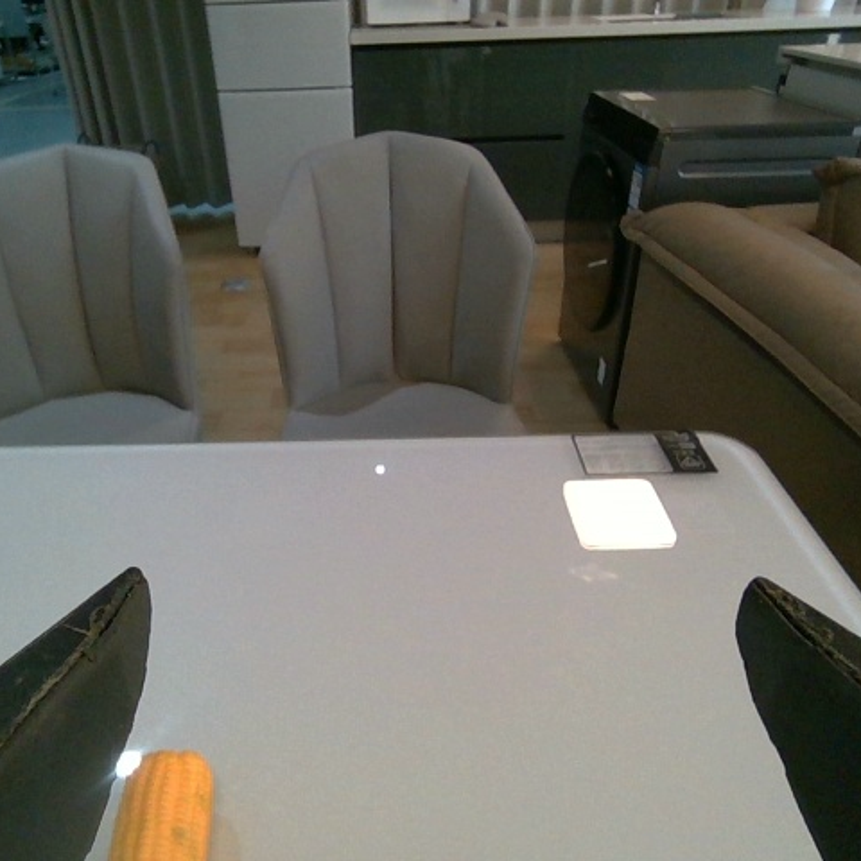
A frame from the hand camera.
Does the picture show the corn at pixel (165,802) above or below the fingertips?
Below

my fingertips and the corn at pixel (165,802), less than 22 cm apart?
No

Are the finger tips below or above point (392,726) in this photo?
Above

